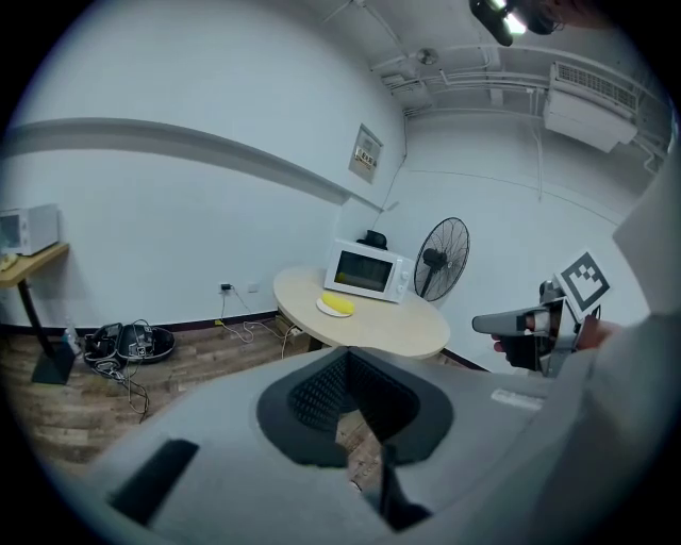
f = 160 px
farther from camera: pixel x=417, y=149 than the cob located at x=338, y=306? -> Yes
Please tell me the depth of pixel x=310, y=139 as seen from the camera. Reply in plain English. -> The camera is separated from pixel x=310, y=139 by 1063 mm.
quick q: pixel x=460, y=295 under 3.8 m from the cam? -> Yes
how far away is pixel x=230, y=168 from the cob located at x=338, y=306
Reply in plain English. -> As the crow flies, the cob located at x=338, y=306 to pixel x=230, y=168 is 1203 mm.
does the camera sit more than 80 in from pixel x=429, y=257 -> No
